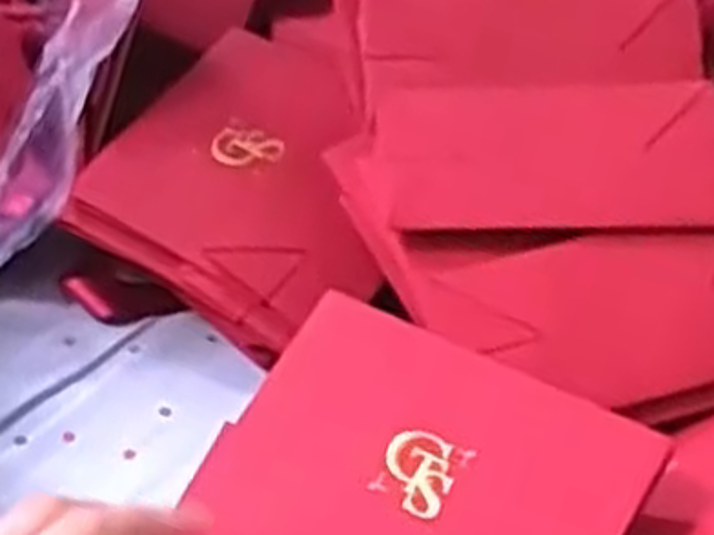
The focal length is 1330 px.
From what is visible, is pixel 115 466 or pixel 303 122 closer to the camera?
pixel 115 466

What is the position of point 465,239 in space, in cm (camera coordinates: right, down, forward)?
(4.2, -1.1, 54.8)

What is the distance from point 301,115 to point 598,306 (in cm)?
17.9

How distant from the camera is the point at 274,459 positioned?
482mm

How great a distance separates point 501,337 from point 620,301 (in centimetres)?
4.8

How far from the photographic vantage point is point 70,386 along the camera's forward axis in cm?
56.2

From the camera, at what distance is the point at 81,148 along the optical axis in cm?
59.9

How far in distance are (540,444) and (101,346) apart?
0.686 feet

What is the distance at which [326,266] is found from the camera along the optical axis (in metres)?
0.578

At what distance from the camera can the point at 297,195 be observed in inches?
23.55

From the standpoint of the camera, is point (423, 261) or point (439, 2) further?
point (439, 2)

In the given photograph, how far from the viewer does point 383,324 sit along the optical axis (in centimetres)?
50.6

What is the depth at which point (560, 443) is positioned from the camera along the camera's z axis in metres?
0.476

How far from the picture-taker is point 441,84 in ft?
1.903

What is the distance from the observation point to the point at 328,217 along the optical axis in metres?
0.590

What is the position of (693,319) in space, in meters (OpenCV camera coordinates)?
(0.127, 0.021, 0.535)

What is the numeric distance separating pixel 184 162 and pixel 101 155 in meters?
0.039

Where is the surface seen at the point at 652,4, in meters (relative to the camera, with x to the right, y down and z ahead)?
(0.123, -0.111, 0.597)

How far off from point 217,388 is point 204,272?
0.051 metres

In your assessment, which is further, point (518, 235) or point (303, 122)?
point (303, 122)

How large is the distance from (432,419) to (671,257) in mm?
124
